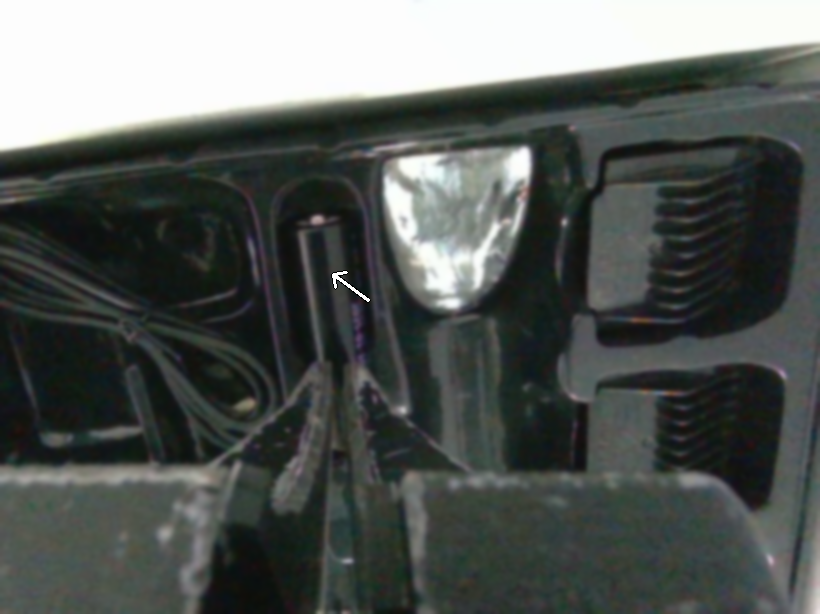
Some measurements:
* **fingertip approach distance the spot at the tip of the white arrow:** 1.4 cm
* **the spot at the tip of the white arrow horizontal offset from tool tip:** left by 0.1 cm
